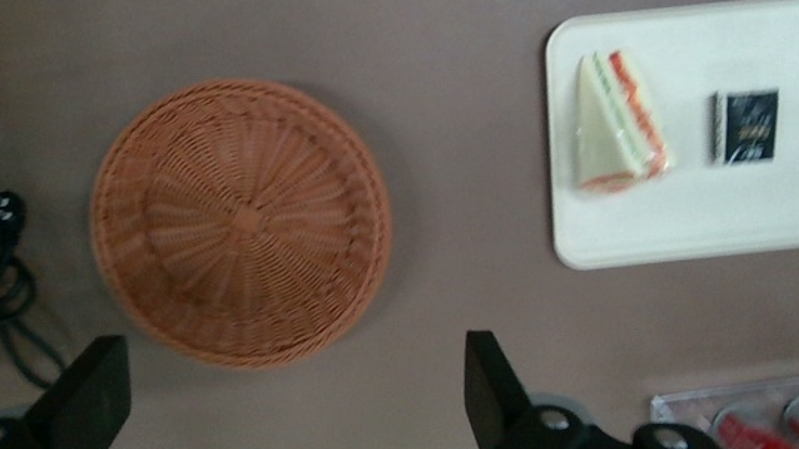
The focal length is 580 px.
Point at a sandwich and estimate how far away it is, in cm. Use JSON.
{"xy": [617, 121], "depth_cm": 60.5}
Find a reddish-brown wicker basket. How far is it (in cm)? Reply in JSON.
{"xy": [244, 222], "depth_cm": 60.5}
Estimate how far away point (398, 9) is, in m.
0.585
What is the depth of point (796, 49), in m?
0.600
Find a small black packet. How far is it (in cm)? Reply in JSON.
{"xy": [746, 128], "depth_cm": 59.0}
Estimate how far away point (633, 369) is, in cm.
65.8
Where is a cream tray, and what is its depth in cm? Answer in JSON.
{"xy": [724, 222], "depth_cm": 63.0}
